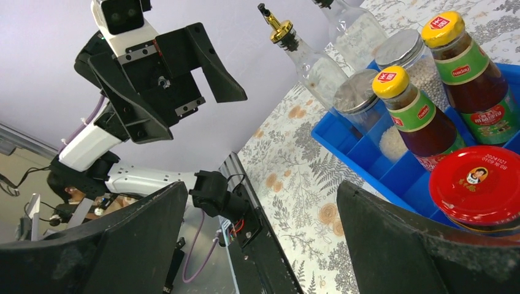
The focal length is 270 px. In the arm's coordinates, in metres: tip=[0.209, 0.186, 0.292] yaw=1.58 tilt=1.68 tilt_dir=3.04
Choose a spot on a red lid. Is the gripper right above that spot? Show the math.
Red lid: at (475, 176)
Where the gripper would land: below the image
Error right in the image ≈ 0.088 m
Error up in the image ≈ 0.041 m
Image right, in the arm's axes = (cos(yaw), sin(yaw)) = (cos(1.58), sin(1.58)) = (-0.009, 1.000)
Image up, in the arm's axes = (-sin(yaw), cos(yaw)) = (-1.000, -0.009)
Move = error right · image right + error up · image up = 0.088 · (-0.009, 1.000) + 0.041 · (-1.000, -0.009) = (-0.042, 0.088) m
Goal = tip + move = (0.209, 0.186) + (-0.042, 0.088) = (0.167, 0.274) m
Length of the move = √((-0.042)² + 0.088²) = 0.098 m
Lined up (within 0.02 m)? 0.098 ≥ 0.02, so no
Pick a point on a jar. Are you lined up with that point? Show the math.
Jar: at (481, 98)
Where the gripper would land: below the image
Error right in the image ≈ 0.138 m
Error up in the image ≈ 0.140 m
Image right, in the arm's axes = (cos(yaw), sin(yaw)) = (cos(1.58), sin(1.58)) = (-0.009, 1.000)
Image up, in the arm's axes = (-sin(yaw), cos(yaw)) = (-1.000, -0.009)
Move = error right · image right + error up · image up = 0.138 · (-0.009, 1.000) + 0.140 · (-1.000, -0.009) = (-0.141, 0.137) m
Goal = tip + move = (0.209, 0.186) + (-0.141, 0.137) = (0.068, 0.323) m
Length of the move = √((-0.141)² + 0.137²) = 0.197 m
Lined up (within 0.02 m)? 0.197 ≥ 0.02, so no
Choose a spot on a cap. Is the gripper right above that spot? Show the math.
Cap: at (444, 27)
Where the gripper would land: below the image
Error right in the image ≈ 0.142 m
Error up in the image ≈ 0.152 m
Image right, in the arm's axes = (cos(yaw), sin(yaw)) = (cos(1.58), sin(1.58)) = (-0.009, 1.000)
Image up, in the arm's axes = (-sin(yaw), cos(yaw)) = (-1.000, -0.009)
Move = error right · image right + error up · image up = 0.142 · (-0.009, 1.000) + 0.152 · (-1.000, -0.009) = (-0.153, 0.141) m
Goal = tip + move = (0.209, 0.186) + (-0.153, 0.141) = (0.056, 0.327) m
Length of the move = √((-0.153)² + 0.141²) = 0.208 m
Lined up (within 0.02 m)? 0.208 ≥ 0.02, so no
